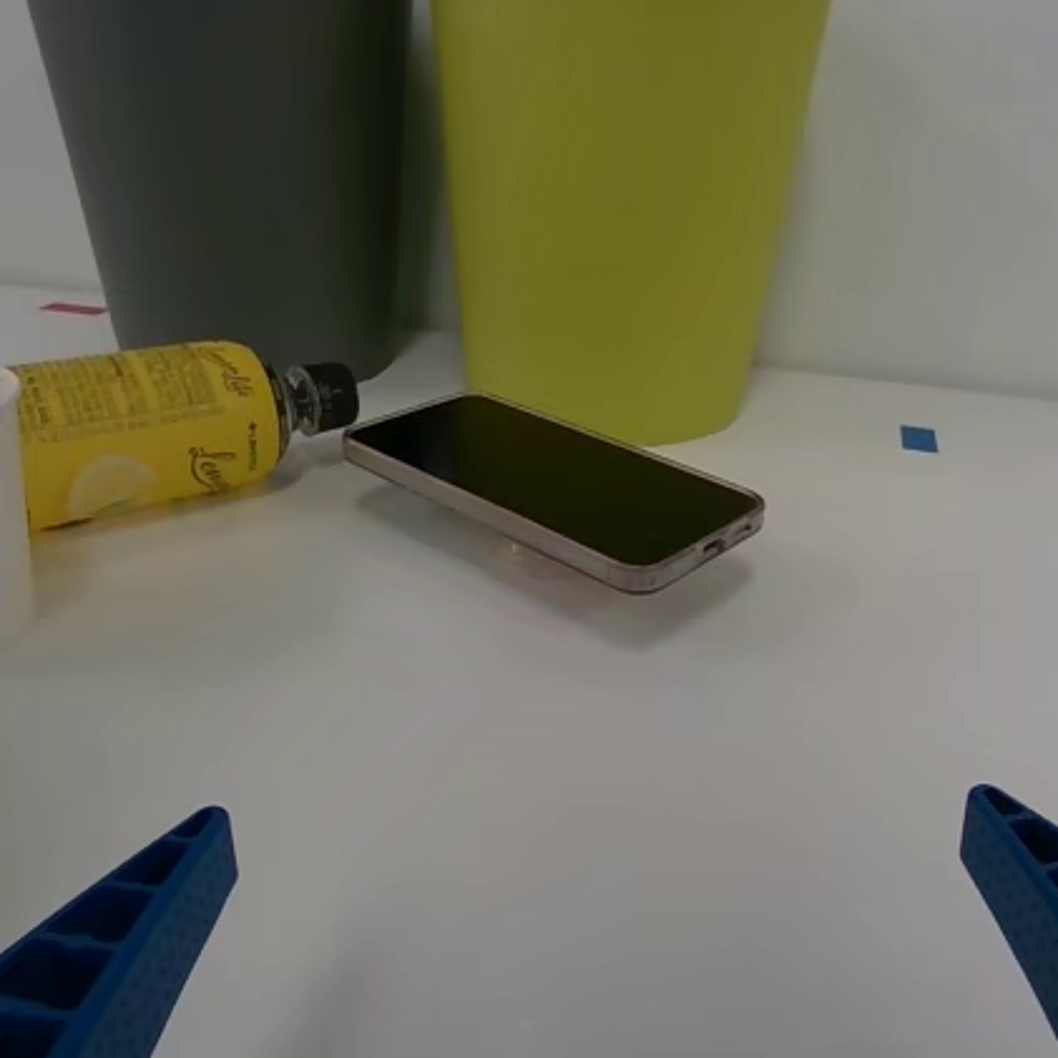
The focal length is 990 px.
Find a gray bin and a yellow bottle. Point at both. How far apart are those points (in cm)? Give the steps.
Gray bin: at (224, 126), depth: about 46.9 cm
Yellow bottle: at (106, 433), depth: about 37.8 cm
Difference across the image: about 15.7 cm
Depth difference = 46.9 - 37.8 = 9.1 cm
Total distance = sqrt(difference across the image^2 + depth difference^2) = sqrt(15.7^2 + 9.1^2) = 18.1 cm
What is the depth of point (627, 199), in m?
0.453
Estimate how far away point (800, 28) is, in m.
0.444
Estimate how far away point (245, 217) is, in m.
0.496
